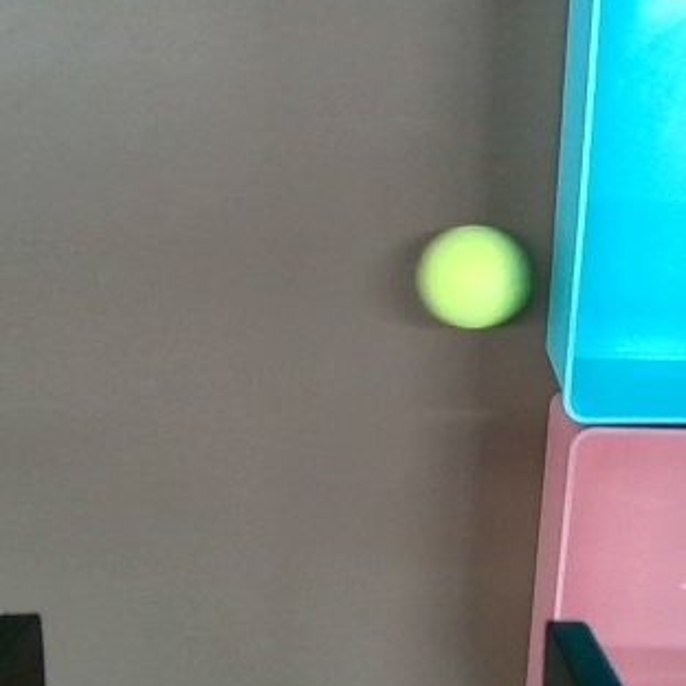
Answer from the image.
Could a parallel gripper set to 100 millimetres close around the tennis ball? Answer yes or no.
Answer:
Yes
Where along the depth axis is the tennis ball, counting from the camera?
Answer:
547 millimetres
